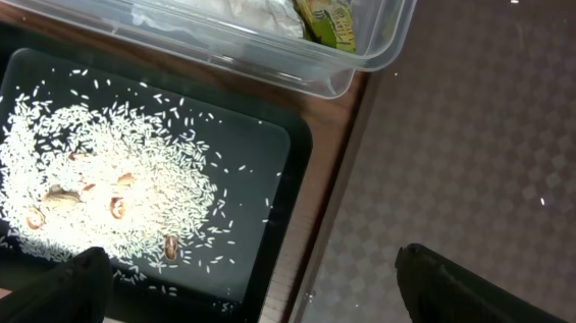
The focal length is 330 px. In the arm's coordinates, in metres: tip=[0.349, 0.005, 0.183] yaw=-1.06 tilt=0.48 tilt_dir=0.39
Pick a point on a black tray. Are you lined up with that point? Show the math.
Black tray: pixel (3, 54)
Where the gripper would land: (236, 190)
Gap right in the picture ≈ -0.195 m
Gap up in the picture ≈ 0.112 m
Picture right, in the arm's axes = (cos(yaw), sin(yaw)) = (cos(-1.06), sin(-1.06)) = (0.489, -0.872)
Picture up, in the arm's axes = (-sin(yaw), cos(yaw)) = (0.872, 0.489)
Move = gap right * picture right + gap up * picture up = -0.195 * (0.489, -0.872) + 0.112 * (0.872, 0.489) = (0.002, 0.225) m
Target = tip + move = (0.349, 0.005) + (0.002, 0.225) = (0.351, 0.230) m
Length of the move = sqrt(0.002^2 + 0.225^2) = 0.225 m
Lined up (within 0.02 m)? 0.225 >= 0.02, so no
